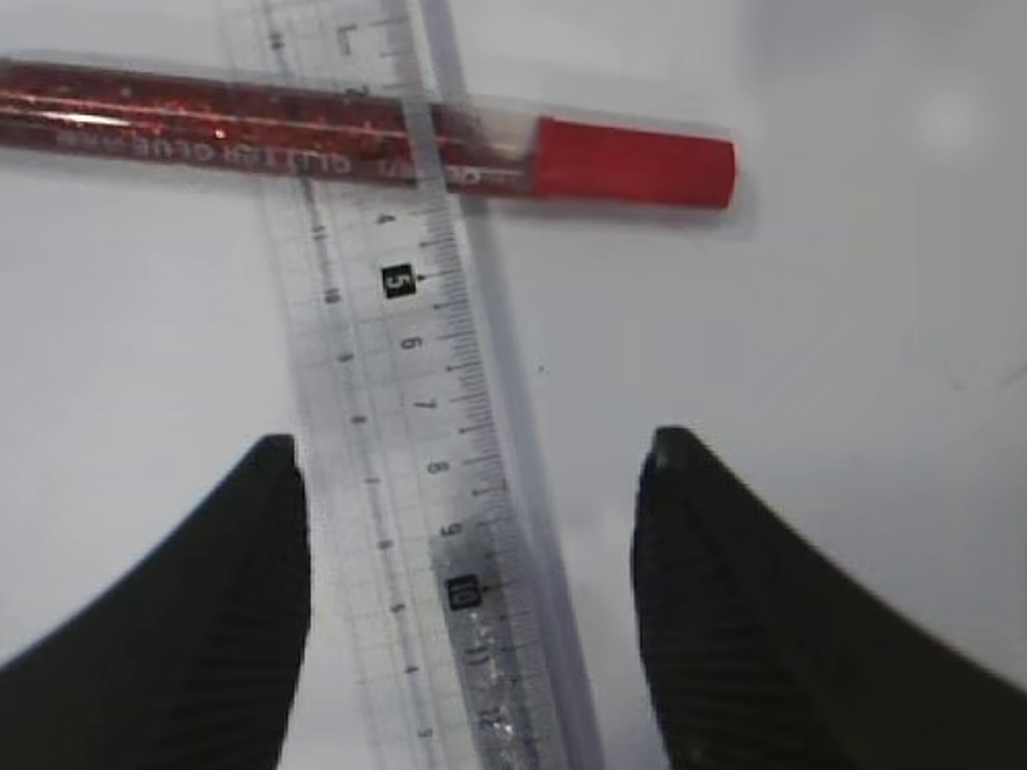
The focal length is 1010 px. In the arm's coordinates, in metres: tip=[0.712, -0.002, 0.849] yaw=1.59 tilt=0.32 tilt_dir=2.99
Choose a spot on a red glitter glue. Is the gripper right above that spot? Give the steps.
Red glitter glue: pixel (311, 143)
Going straight down, the gripper lands at: (446, 373)
Offset right in the picture ≈ -0.021 m
Offset up in the picture ≈ 0.036 m
Picture right, in the arm's axes = (cos(yaw), sin(yaw)) = (cos(1.59), sin(1.59)) = (-0.019, 1.000)
Picture up, in the arm's axes = (-sin(yaw), cos(yaw)) = (-1.000, -0.019)
Move = offset right · picture right + offset up · picture up = -0.021 · (-0.019, 1.000) + 0.036 · (-1.000, -0.019) = (-0.036, -0.022) m
Goal = tip + move = (0.712, -0.002) + (-0.036, -0.022) = (0.676, -0.024) m
Length of the move = √((-0.036)² + (-0.022)²) = 0.042 m
Lined up (within 0.02 m)? 0.042 ≥ 0.02, so no
